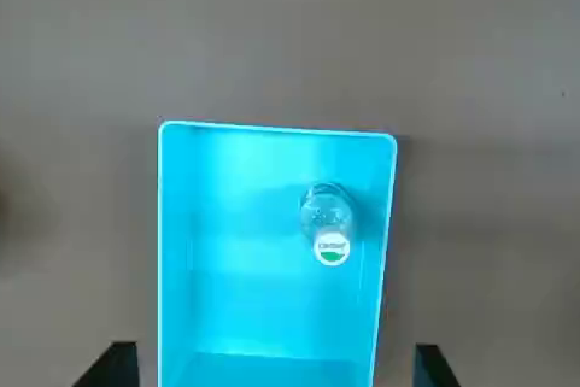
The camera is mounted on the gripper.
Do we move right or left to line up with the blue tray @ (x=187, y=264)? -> left
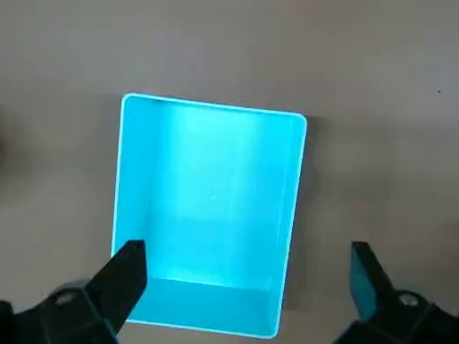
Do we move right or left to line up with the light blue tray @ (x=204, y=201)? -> left
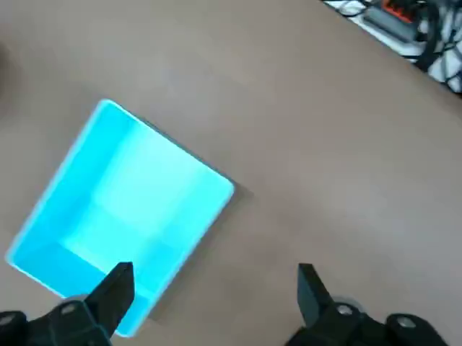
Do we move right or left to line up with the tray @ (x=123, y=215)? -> left
